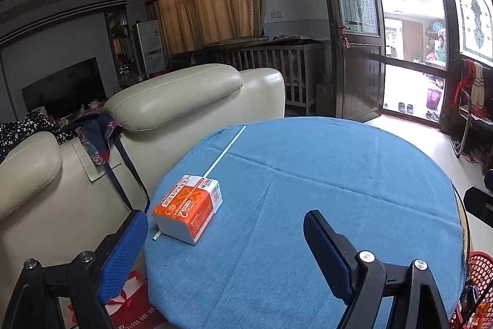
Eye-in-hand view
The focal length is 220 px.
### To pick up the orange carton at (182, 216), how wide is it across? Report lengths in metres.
about 0.104 metres

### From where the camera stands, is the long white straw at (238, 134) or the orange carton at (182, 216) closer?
the orange carton

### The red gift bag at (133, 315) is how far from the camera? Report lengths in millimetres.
about 564 millimetres

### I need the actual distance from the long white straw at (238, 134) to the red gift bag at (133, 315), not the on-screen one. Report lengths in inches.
about 31.3 inches

